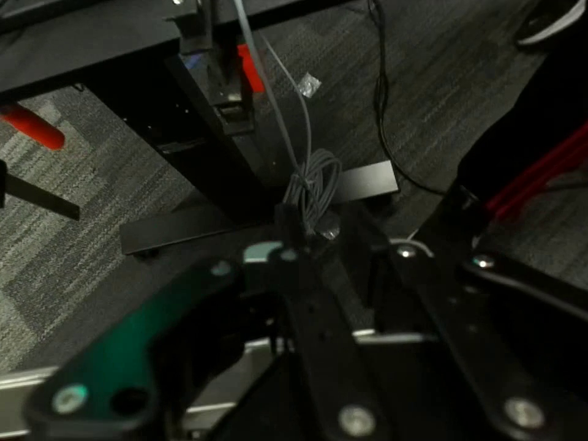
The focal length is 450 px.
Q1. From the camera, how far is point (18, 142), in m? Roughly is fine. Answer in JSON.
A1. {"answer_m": 1.31}

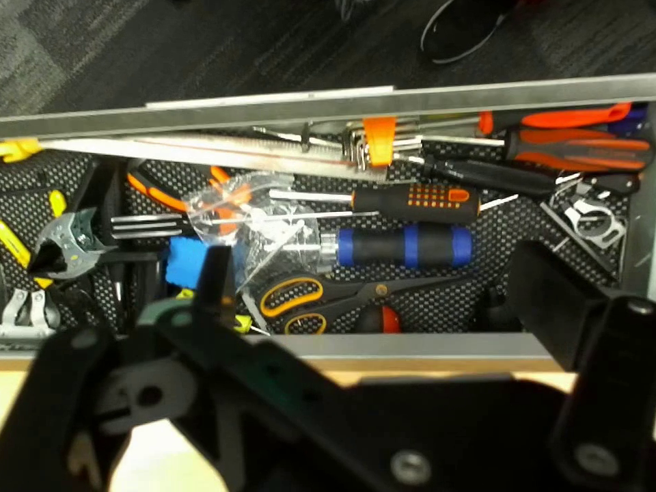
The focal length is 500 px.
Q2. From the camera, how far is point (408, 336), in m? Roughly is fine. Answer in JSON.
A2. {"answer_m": 0.45}

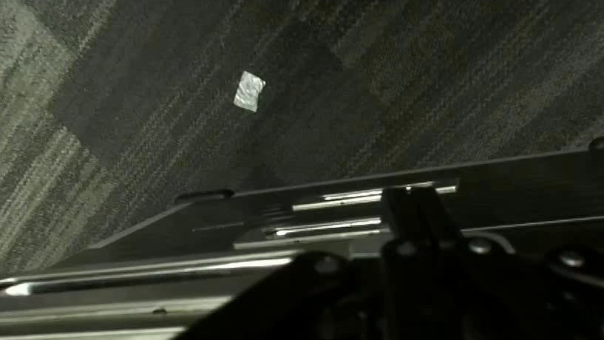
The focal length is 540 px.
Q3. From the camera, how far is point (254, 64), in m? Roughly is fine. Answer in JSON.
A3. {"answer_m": 1.15}

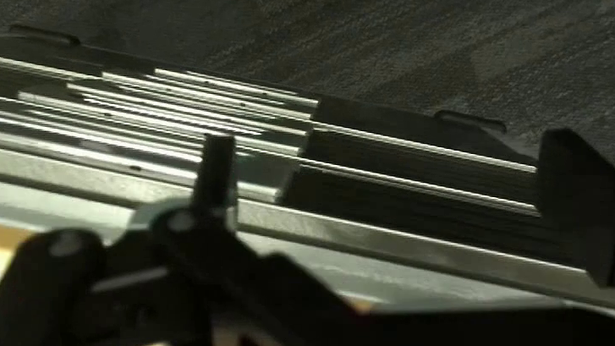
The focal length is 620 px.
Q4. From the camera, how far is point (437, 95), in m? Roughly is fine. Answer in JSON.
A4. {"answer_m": 1.20}

